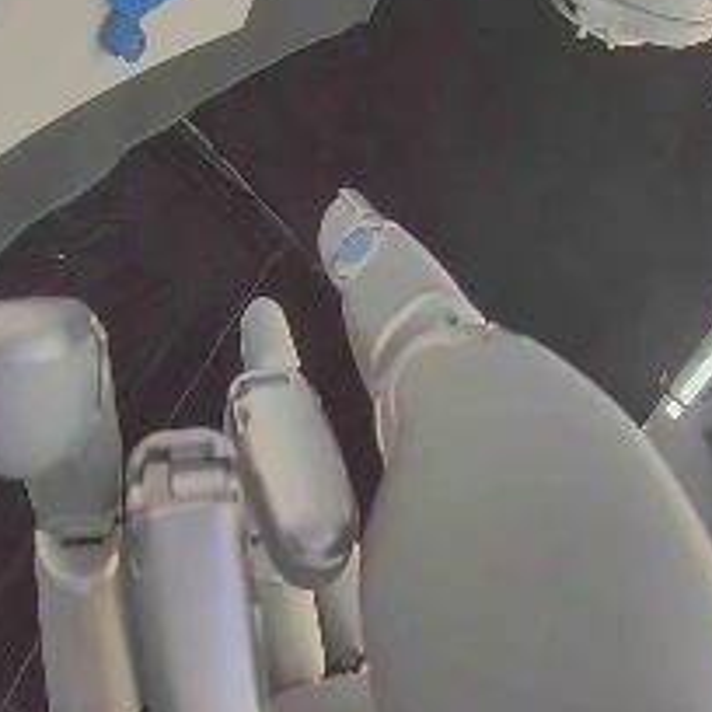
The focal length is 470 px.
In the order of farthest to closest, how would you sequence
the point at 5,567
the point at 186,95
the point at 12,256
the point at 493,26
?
the point at 493,26 > the point at 12,256 > the point at 5,567 > the point at 186,95

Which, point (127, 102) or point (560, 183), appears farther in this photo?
point (560, 183)

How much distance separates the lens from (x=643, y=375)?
1083 millimetres

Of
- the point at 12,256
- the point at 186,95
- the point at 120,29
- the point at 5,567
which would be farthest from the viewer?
the point at 12,256

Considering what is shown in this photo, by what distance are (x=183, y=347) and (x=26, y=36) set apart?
2.244ft

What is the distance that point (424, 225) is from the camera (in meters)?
1.031

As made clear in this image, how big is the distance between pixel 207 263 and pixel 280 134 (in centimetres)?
29.0

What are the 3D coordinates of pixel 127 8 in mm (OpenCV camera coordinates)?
(-120, -143, 204)

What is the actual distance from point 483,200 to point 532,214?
0.382 ft

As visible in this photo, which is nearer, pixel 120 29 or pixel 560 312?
pixel 120 29

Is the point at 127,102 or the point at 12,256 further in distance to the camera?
the point at 12,256

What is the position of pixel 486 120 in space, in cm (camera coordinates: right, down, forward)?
(27.8, -41.6, 95.4)

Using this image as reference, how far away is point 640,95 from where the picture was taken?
2.922ft

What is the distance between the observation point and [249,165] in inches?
40.26

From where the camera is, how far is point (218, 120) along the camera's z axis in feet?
3.257

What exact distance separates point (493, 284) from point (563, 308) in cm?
18.2

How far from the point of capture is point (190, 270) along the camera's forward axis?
87.9 centimetres

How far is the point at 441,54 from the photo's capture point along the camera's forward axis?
922 millimetres

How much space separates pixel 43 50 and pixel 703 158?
1.249m

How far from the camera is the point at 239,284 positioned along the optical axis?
94.3 cm

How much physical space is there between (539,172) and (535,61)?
20.1 cm

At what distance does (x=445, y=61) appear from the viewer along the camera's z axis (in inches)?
36.45

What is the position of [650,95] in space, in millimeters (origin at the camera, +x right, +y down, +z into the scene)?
(664, -494, 887)
